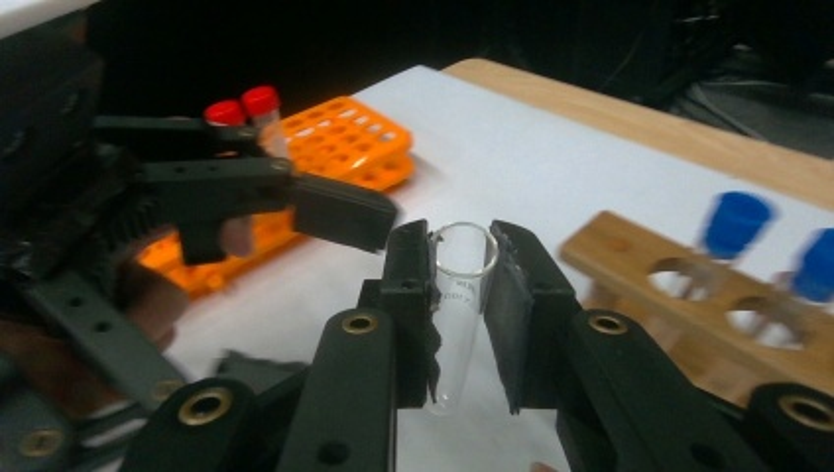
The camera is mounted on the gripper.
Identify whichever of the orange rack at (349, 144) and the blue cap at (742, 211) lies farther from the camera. The orange rack.
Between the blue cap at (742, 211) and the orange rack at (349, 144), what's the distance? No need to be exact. 28 cm.
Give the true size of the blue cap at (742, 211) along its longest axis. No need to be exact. 2 cm.
